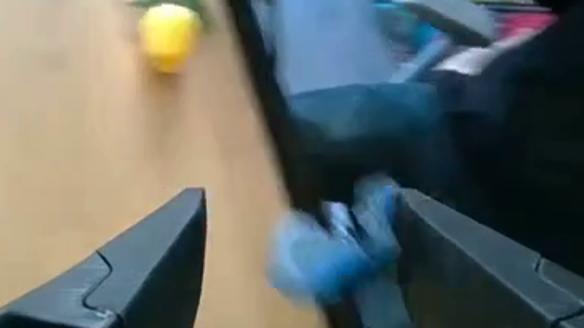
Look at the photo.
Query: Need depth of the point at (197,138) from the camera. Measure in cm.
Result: I'd estimate 33.3 cm.
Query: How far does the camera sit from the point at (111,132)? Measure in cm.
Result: About 29.5 cm.
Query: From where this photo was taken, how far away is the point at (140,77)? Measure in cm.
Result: It's about 32.4 cm away.
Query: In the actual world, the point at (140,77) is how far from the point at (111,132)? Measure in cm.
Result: Looks like 4.7 cm.
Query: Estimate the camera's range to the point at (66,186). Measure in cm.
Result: The camera is 26.6 cm from the point at (66,186).
